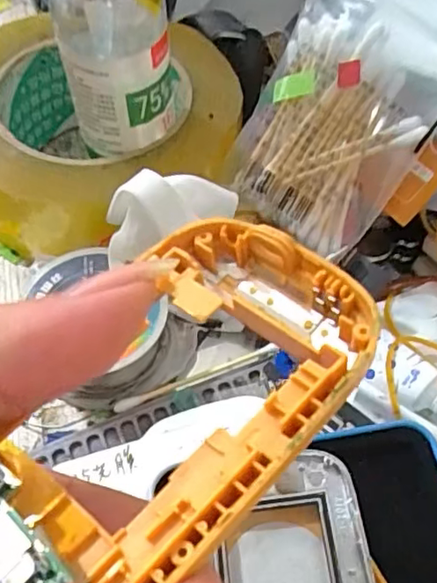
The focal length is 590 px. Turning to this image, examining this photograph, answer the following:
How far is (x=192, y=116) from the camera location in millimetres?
252

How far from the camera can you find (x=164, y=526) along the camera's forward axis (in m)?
0.09

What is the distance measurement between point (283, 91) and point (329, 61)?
20 millimetres

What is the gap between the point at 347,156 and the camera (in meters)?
0.23

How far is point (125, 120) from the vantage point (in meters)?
0.23

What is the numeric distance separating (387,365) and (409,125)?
8.9cm

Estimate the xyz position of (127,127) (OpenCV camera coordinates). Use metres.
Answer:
(-0.033, -0.060, 0.234)

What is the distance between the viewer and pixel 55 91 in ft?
0.96

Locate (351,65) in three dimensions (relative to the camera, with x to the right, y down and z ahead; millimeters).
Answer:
(49, -80, 222)

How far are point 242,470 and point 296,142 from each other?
0.17 meters

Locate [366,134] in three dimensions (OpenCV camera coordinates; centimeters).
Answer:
(5.6, -5.8, 22.6)

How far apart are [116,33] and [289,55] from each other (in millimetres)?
66

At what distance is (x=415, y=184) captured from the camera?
0.801 ft

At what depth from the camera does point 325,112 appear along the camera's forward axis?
0.23 metres

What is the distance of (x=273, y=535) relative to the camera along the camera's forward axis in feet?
0.58

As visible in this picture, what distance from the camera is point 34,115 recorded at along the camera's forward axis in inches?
11.58
